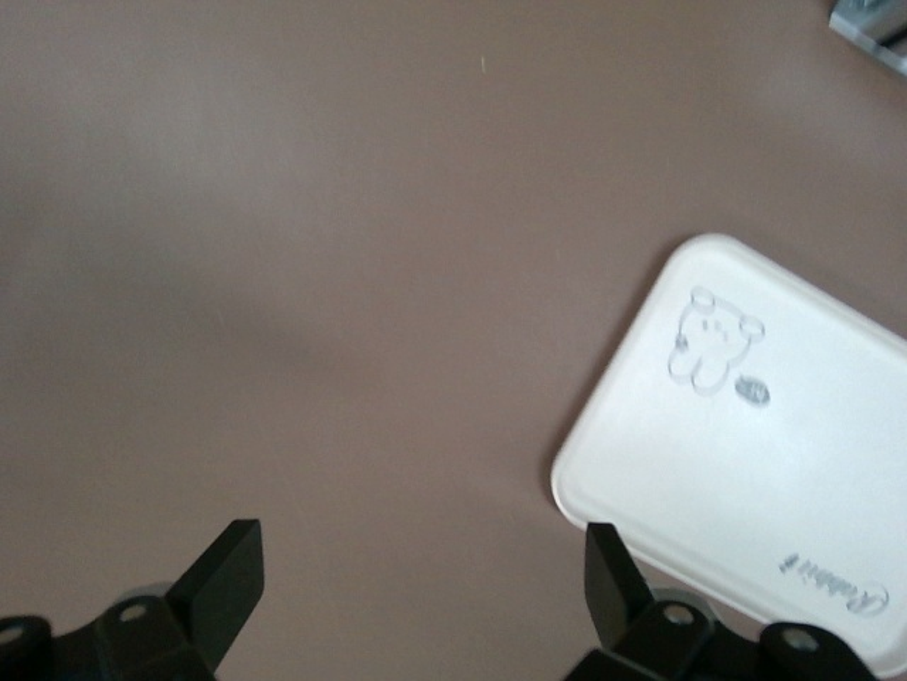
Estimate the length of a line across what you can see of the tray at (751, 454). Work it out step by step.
Actual span ≈ 21.8 cm
Edge pixels: (713, 596), (863, 316)
Span in pixels = √((863 − 713)² + (596 − 316)²) = 318 px
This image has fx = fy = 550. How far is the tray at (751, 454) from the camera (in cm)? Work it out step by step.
Depth = focal length × actual span / span in pixels = 550 × 21.8 / 318 = 37.7 cm
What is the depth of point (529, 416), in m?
0.378
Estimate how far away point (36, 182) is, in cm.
35.5
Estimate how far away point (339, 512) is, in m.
0.379
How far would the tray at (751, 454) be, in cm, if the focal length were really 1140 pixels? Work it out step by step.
Depth = focal length × actual span / span in pixels = 1140 × 21.8 / 318 = 78.2 cm
